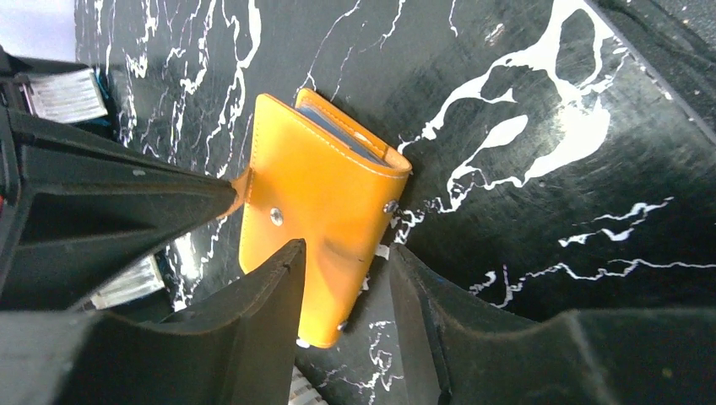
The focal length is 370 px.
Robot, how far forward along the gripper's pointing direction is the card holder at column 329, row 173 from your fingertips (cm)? Approximately 2.2 cm
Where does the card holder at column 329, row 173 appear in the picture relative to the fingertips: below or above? Above
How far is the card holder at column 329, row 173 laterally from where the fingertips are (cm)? 0.6 cm to the left
